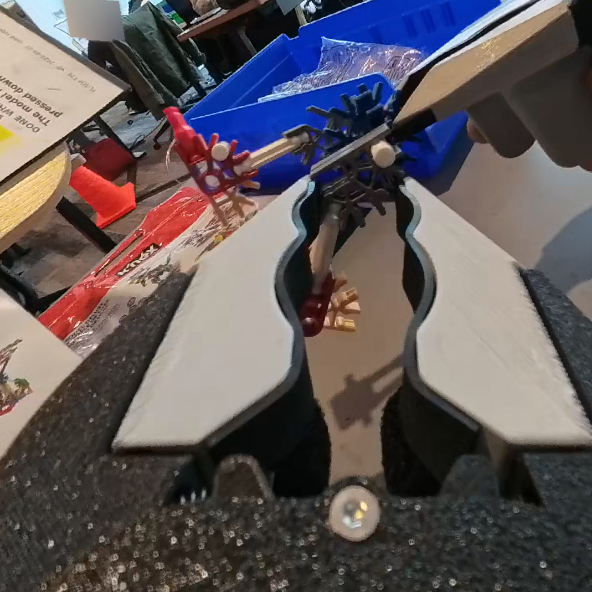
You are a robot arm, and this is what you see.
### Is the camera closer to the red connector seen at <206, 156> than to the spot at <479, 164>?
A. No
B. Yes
B

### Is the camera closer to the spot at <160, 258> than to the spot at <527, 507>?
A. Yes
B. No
B

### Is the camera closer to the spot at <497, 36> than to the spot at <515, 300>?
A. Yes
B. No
B

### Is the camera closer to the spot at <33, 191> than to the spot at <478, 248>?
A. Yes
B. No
B

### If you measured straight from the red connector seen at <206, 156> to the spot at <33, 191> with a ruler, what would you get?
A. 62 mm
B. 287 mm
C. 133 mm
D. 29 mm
C

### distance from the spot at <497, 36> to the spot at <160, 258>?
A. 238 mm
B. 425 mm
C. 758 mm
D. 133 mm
B

